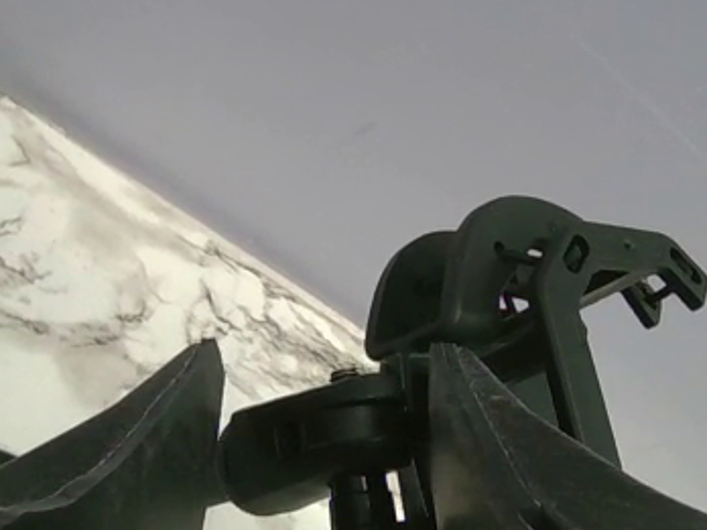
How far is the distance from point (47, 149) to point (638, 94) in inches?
12.09

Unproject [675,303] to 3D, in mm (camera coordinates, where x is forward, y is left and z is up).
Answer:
(438, -178, -21)

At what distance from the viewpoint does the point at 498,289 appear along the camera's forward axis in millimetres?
178

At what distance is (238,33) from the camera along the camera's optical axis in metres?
0.38

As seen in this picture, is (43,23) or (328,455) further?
(43,23)

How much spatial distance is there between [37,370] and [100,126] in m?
0.15

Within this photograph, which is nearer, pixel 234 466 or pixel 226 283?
pixel 234 466

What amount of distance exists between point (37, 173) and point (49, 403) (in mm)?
126

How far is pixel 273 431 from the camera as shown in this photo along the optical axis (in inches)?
6.19

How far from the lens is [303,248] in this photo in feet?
1.60

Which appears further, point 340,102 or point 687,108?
point 340,102

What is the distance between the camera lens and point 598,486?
83 mm

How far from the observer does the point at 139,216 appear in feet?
1.49

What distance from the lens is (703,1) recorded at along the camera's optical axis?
0.31m

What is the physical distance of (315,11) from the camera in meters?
0.36

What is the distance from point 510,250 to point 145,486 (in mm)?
107

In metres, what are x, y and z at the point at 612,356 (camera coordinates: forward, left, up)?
(0.485, -0.159, -0.056)

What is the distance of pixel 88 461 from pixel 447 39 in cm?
30.2

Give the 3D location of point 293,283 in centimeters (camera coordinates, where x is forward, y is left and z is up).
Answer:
(50.2, 3.8, -1.2)

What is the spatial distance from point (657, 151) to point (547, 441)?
1.007 ft

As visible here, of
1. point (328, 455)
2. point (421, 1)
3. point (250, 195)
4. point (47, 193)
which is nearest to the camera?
point (328, 455)

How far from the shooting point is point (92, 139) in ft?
1.50

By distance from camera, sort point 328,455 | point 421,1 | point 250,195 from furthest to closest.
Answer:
point 250,195 → point 421,1 → point 328,455
